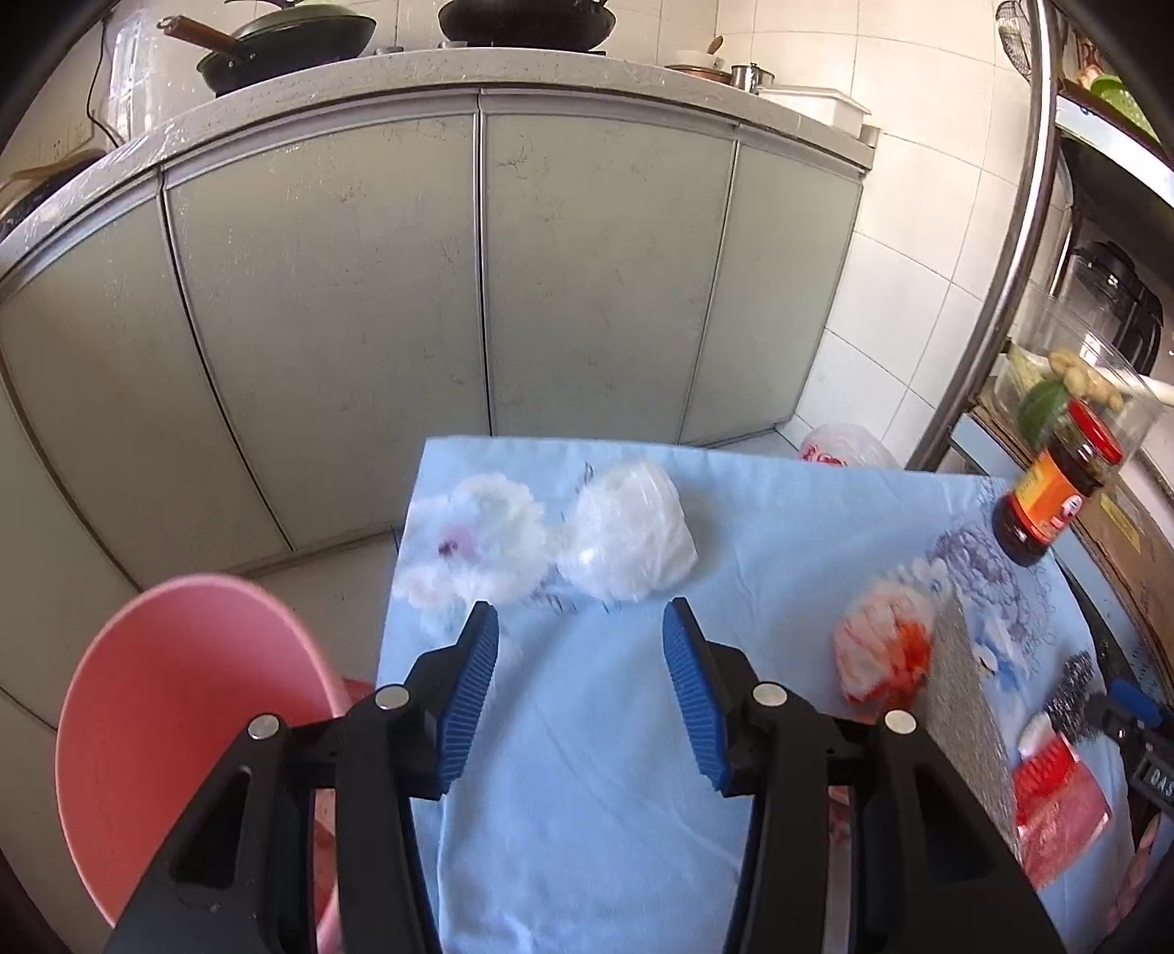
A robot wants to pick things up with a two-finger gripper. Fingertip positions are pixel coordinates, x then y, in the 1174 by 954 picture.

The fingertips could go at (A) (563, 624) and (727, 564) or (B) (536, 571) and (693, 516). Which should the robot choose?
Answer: B

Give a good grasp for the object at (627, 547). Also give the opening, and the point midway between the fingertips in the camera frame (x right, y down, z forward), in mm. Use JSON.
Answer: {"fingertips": [[578, 485], [690, 605]], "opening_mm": 83, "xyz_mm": [21, 19, 206]}

